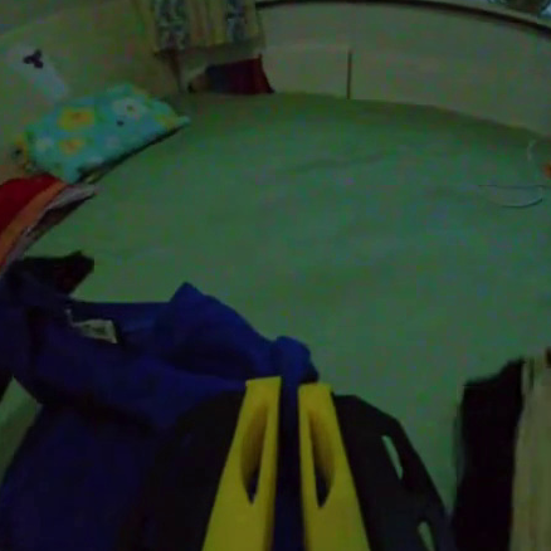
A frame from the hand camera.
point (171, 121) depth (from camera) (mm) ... 1893
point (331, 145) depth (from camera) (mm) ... 1395
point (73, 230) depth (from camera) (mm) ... 1193
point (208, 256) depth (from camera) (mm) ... 878
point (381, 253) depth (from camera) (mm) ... 797
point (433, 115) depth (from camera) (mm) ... 1750
